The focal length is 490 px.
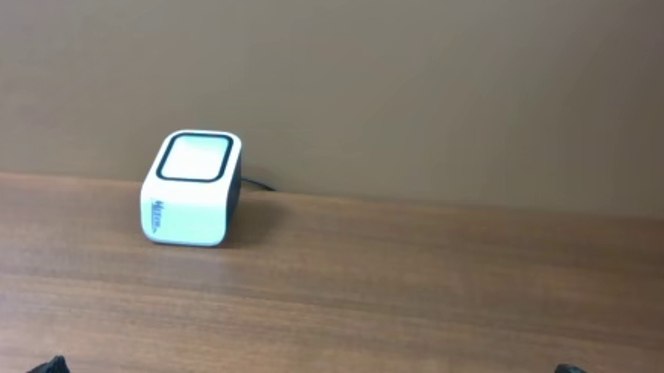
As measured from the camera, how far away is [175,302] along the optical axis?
413 millimetres

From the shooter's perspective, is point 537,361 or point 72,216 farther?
point 72,216

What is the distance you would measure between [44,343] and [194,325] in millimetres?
112

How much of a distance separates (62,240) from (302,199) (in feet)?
0.91

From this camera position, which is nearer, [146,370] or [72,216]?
[146,370]

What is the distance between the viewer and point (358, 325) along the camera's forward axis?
40.4 centimetres

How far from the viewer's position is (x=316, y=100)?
0.59 meters

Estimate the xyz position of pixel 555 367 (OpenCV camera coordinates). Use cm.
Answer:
(16.9, 13.7, 37.2)

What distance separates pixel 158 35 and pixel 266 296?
0.34 m

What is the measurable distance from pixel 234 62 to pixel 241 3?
6.6cm

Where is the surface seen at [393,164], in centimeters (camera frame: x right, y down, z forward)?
(7.5, -2.6, 61.4)

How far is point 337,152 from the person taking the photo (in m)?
0.61

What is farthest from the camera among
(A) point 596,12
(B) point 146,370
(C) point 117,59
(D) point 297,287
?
(C) point 117,59

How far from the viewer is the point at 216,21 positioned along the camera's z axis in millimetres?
560

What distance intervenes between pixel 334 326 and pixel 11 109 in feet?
1.70

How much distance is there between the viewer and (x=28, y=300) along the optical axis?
0.40 metres

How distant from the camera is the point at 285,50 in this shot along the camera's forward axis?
56.8cm

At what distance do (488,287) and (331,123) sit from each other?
10.33 inches

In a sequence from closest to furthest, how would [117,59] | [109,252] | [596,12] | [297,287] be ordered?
1. [297,287]
2. [109,252]
3. [596,12]
4. [117,59]

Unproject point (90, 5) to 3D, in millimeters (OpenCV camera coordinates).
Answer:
(-280, -209, 561)

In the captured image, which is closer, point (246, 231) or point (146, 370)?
point (146, 370)

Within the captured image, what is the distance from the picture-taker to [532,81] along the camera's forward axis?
564 mm

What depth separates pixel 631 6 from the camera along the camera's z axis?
52.8 cm
